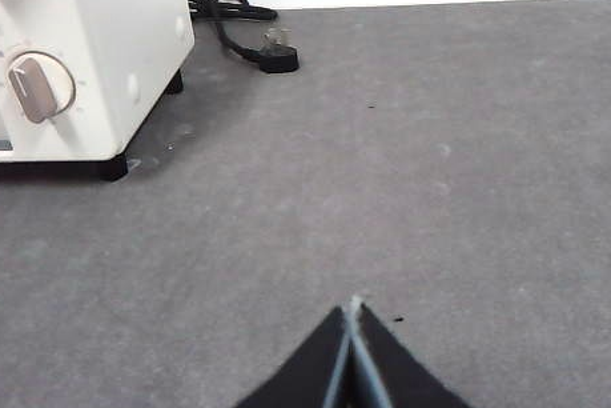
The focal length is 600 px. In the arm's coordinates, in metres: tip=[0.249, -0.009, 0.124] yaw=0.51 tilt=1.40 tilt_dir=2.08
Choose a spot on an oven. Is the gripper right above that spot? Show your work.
Oven: at (45, 19)
Where the gripper would land: below the picture
Error right in the picture ≈ -0.165 m
Error up in the picture ≈ 0.225 m
Picture right, in the arm's axes = (cos(yaw), sin(yaw)) = (cos(0.51), sin(0.51)) = (0.873, 0.488)
Picture up, in the arm's axes = (-sin(yaw), cos(yaw)) = (-0.488, 0.873)
Move = error right × picture right + error up × picture up = -0.165 × (0.873, 0.488) + 0.225 × (-0.488, 0.873) = (-0.254, 0.116) m
Target = tip + move = (0.249, -0.009) + (-0.254, 0.116) = (-0.005, 0.107) m
Distance to move = √((-0.254)² + 0.116²) = 0.279 m
Lined up (within 0.02 m)? 0.279 ≥ 0.02, so no
